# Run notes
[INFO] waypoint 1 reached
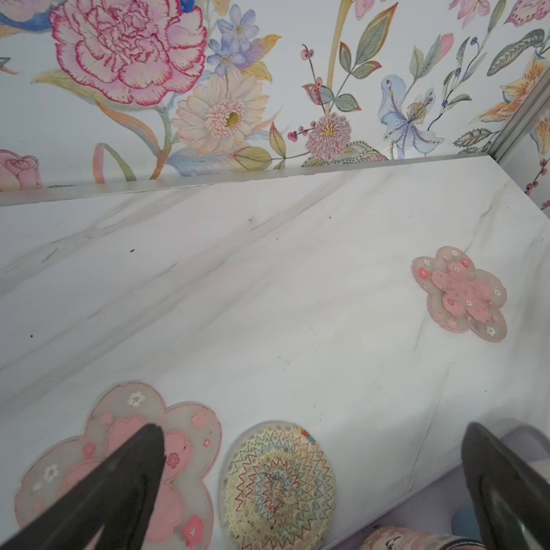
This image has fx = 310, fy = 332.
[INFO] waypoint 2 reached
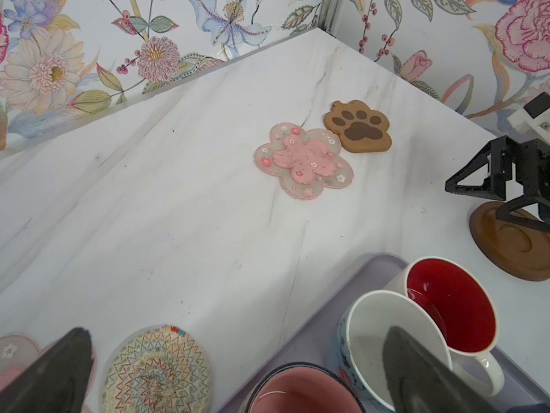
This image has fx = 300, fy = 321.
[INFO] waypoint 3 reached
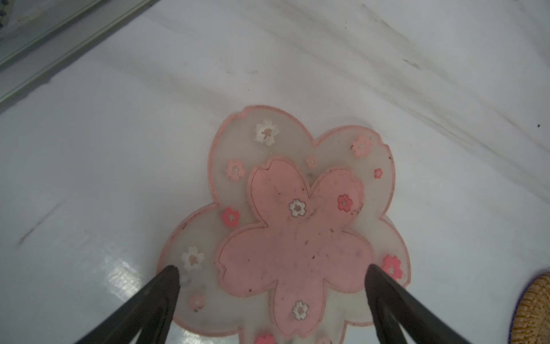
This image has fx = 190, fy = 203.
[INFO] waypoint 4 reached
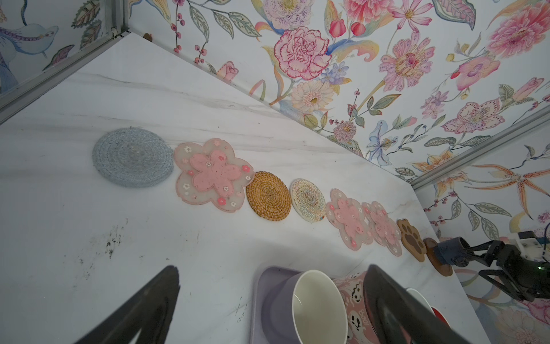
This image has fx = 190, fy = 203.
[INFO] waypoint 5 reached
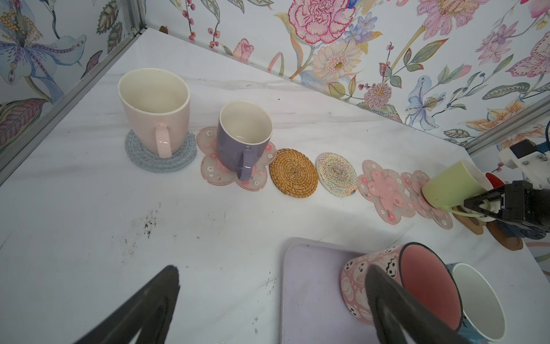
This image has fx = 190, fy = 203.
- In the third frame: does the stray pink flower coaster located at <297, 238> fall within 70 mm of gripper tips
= Yes.
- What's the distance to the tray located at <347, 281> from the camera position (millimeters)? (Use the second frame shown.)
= 362
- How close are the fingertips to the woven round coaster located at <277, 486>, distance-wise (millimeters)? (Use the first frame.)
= 237
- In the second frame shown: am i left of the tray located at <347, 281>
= Yes.
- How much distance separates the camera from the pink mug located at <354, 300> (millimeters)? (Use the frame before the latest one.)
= 250
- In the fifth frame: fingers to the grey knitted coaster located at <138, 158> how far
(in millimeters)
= 302
